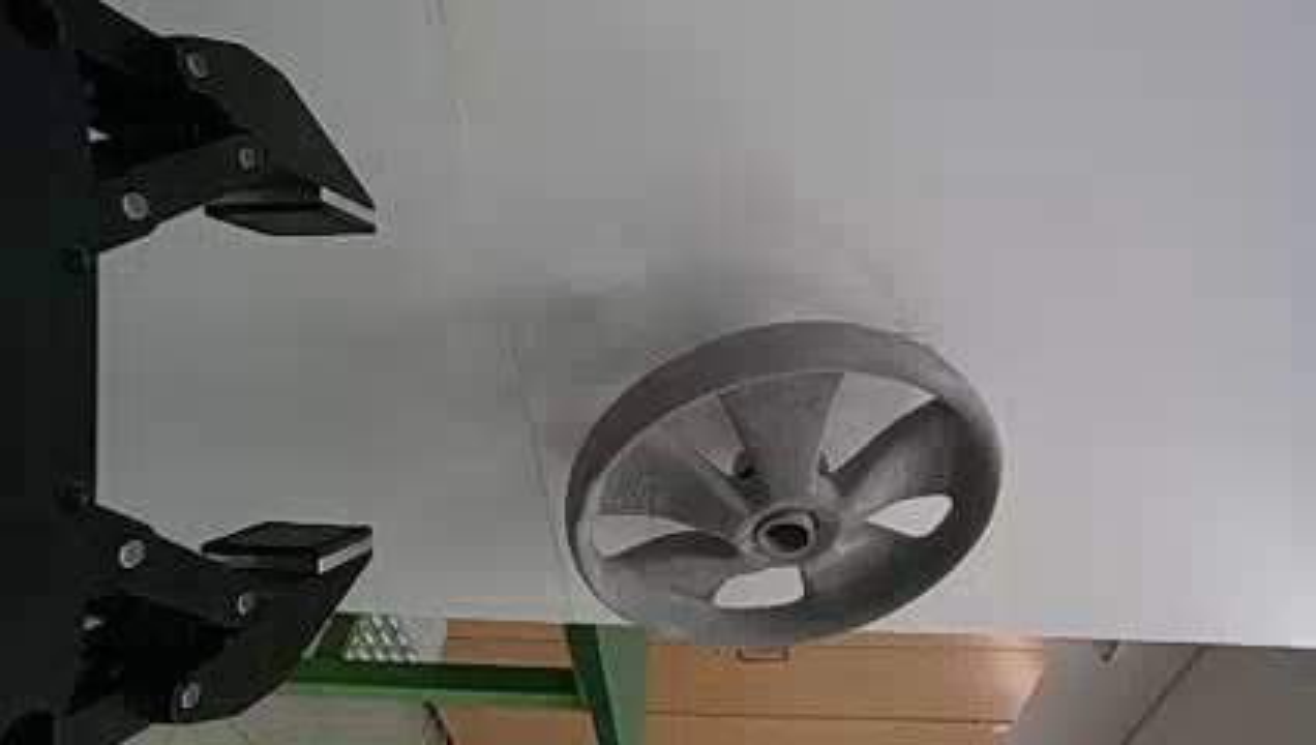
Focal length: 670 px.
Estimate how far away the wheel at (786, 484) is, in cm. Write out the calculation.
True size ≈ 26.6 cm
Edges: (569, 484), (997, 484)
Size in pixels = 997 − 569 = 428 px
Distance from the camera = focal length × true size / size in pixels = 670 × 26.6 / 428 = 41.6 cm
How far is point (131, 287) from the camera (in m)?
0.497
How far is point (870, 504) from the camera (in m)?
0.442
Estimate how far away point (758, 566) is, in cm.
50.3
